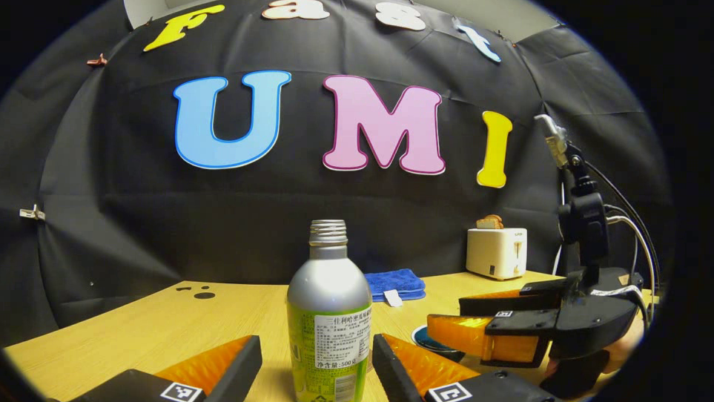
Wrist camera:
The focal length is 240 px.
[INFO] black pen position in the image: No black pen visible
[INFO] pixel (243, 193) camera depth: 0.498 m
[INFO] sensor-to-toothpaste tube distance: Not in view
